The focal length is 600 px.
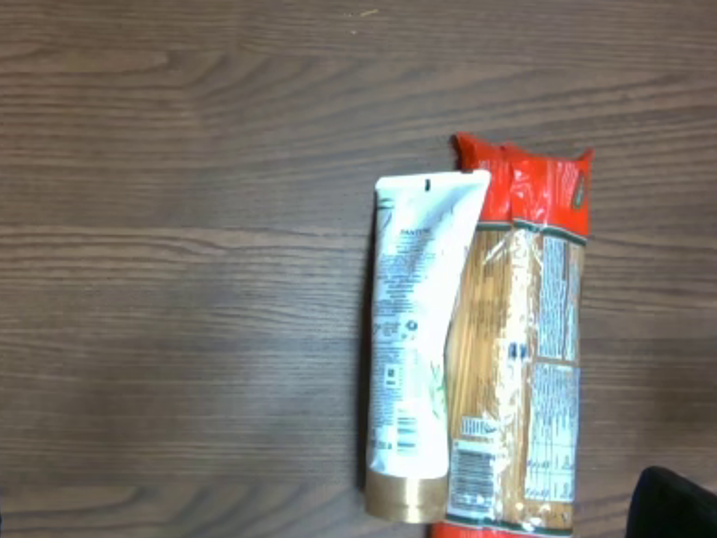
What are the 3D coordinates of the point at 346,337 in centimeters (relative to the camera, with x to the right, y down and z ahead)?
(-0.9, 4.5, 39.1)

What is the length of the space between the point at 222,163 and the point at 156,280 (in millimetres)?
88

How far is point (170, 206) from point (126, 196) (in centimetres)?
2.9

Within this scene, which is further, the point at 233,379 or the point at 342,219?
the point at 342,219

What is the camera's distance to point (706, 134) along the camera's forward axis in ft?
1.514

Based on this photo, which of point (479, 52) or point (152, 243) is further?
point (479, 52)

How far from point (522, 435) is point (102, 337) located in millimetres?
264

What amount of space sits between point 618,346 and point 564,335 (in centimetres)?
6.7

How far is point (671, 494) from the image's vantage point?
81 millimetres

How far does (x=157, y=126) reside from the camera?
1.277 feet

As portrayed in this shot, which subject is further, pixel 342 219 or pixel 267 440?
pixel 342 219

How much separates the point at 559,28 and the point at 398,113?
5.50 inches

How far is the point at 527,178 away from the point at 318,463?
0.222m

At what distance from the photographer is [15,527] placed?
1.110ft

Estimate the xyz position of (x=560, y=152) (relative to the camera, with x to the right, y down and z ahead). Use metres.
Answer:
(0.140, -0.081, 0.438)

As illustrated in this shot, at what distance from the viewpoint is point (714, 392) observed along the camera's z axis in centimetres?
43.0

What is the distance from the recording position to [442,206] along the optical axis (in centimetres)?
37.6

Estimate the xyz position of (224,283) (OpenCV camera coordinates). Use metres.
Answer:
(-0.087, 0.010, 0.382)

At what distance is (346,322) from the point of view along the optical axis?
1.287 ft

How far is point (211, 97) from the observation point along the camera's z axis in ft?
1.309

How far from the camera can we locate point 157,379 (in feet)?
1.200
